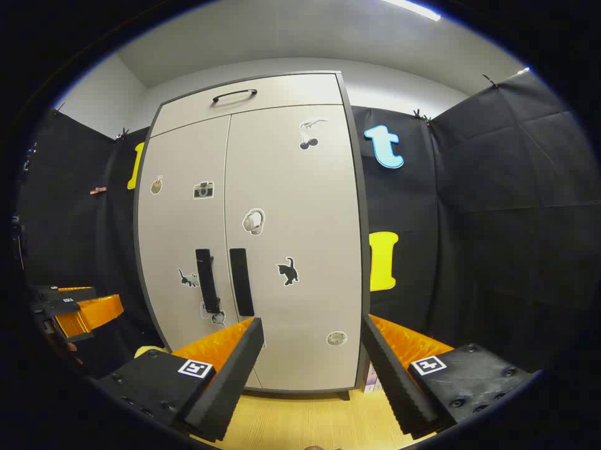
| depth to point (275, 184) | 36 centimeters. |
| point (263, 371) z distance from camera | 36 centimeters. |
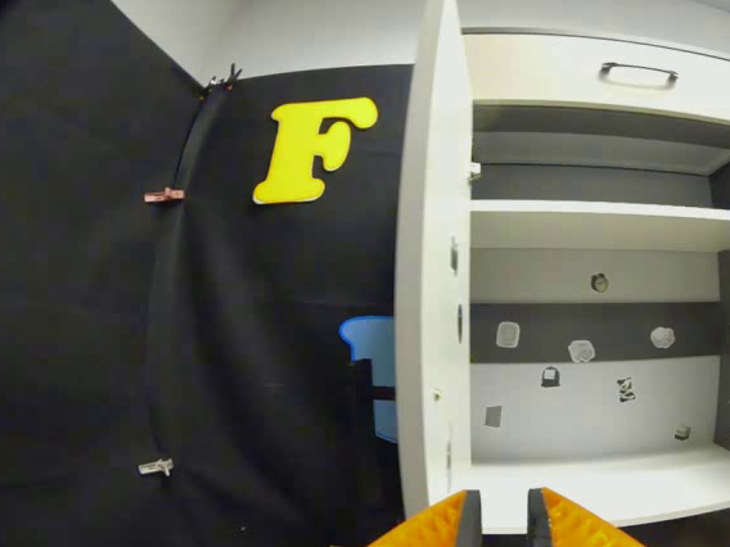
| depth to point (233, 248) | 87 centimeters. |
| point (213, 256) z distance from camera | 87 centimeters. |
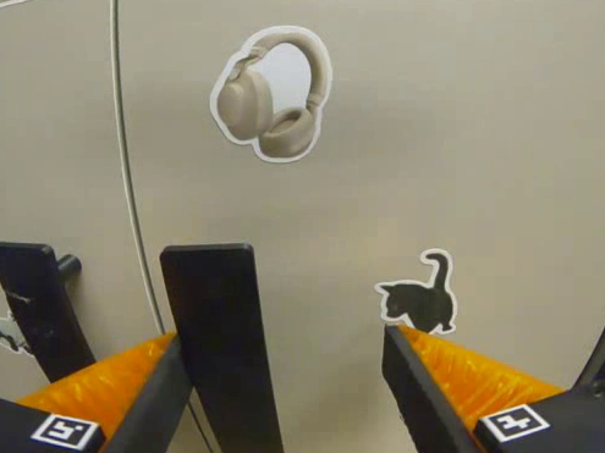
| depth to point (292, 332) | 17 centimeters. |
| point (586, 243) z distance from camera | 17 centimeters. |
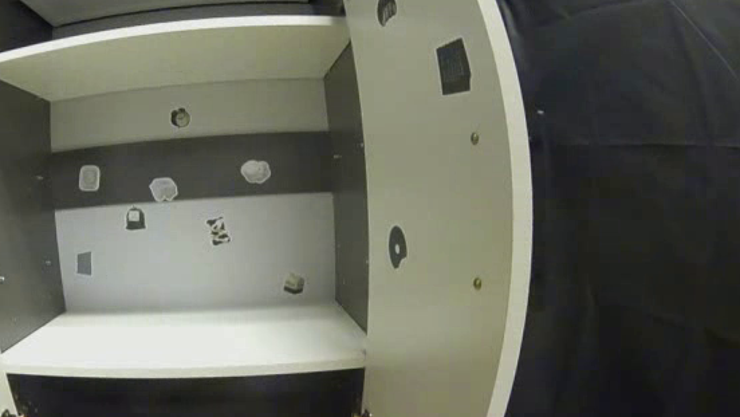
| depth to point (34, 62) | 42 centimeters. |
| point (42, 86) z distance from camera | 51 centimeters. |
